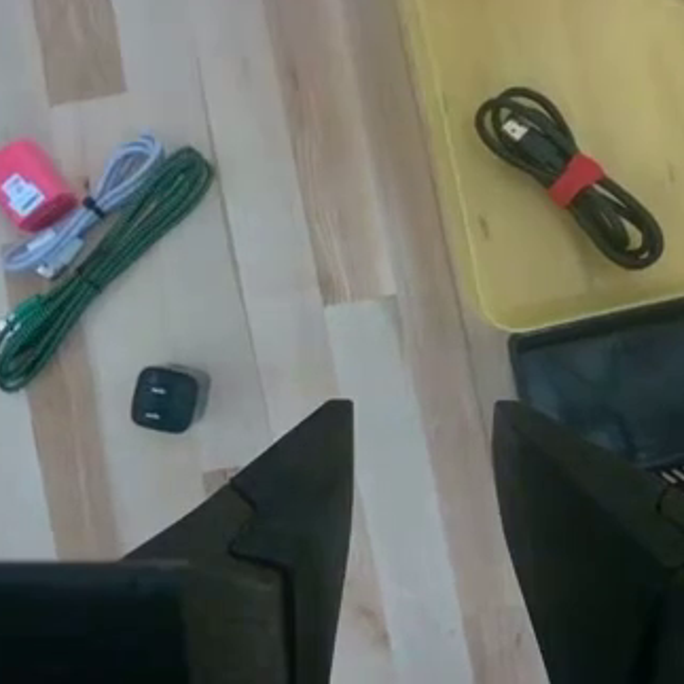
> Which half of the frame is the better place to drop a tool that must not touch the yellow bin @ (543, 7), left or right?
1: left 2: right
1
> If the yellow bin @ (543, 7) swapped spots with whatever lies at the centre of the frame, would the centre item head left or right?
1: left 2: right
2
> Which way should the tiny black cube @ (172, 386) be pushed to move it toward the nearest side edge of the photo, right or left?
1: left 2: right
1
